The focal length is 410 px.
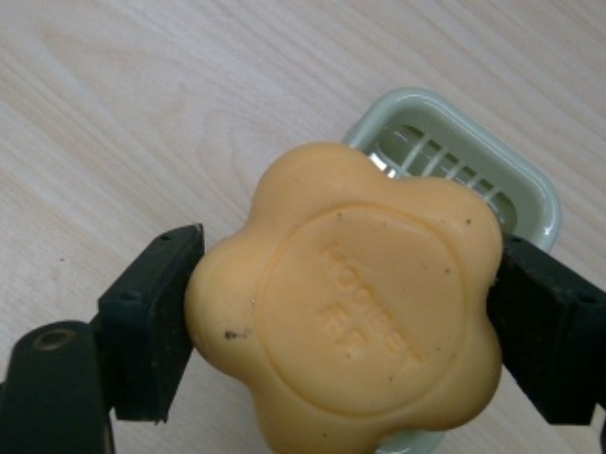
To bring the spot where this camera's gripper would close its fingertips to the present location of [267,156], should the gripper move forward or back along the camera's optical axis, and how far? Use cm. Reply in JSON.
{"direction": "forward", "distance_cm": 6.4}

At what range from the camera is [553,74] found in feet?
0.670

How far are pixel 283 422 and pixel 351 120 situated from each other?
0.464 ft

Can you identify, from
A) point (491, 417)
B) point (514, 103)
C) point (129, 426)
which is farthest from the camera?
point (514, 103)

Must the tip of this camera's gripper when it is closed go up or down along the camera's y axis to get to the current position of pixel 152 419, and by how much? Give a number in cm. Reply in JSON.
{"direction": "down", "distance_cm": 2.5}

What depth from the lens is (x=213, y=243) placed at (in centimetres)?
16.8

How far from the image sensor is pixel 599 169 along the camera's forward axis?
200 mm

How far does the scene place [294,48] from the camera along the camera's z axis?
0.186 metres

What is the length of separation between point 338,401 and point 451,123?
0.404ft

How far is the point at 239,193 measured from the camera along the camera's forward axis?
6.80 inches

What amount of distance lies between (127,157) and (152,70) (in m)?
0.040

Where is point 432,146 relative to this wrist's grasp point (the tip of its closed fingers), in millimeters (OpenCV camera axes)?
(46, -42, 57)

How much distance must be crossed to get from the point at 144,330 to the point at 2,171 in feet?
0.453

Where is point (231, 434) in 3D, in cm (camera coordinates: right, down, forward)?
(-2.8, 8.1, 15.9)

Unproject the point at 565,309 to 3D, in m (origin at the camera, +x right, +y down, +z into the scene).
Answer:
(0.044, 0.014, 0.068)

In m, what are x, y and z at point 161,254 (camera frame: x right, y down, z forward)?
(-0.029, 0.006, 0.083)

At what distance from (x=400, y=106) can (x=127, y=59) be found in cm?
11.6

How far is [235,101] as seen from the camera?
17.8 centimetres

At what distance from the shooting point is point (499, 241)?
0.081m

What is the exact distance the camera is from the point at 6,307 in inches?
6.05

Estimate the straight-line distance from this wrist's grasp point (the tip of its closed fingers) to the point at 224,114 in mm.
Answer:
95

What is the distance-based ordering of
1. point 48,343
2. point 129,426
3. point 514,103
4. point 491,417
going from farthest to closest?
point 514,103, point 491,417, point 129,426, point 48,343

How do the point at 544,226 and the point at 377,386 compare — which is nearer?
the point at 377,386

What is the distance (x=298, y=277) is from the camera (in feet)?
0.240

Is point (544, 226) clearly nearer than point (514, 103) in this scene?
Yes

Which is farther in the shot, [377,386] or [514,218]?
[514,218]
